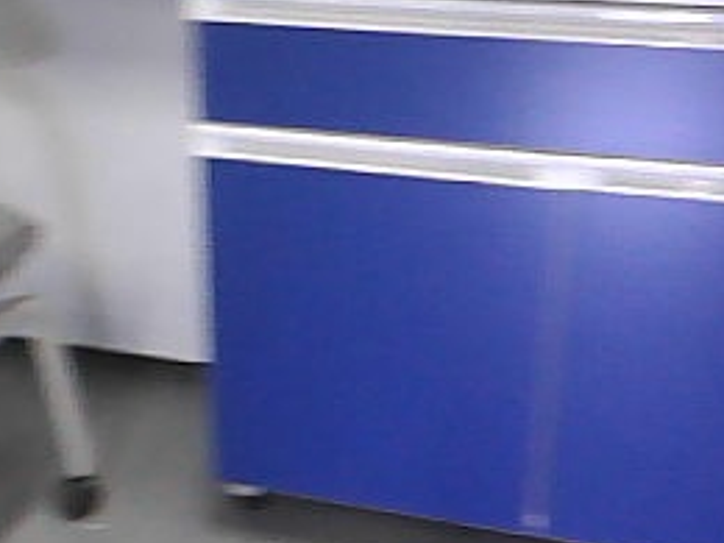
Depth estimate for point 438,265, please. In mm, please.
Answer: 1452 millimetres
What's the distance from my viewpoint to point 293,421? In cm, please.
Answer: 160.1 centimetres
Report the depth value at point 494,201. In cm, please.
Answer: 140.1 centimetres
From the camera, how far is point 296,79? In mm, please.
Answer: 1403 millimetres
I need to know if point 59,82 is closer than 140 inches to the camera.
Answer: yes
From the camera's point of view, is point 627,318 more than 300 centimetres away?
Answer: no
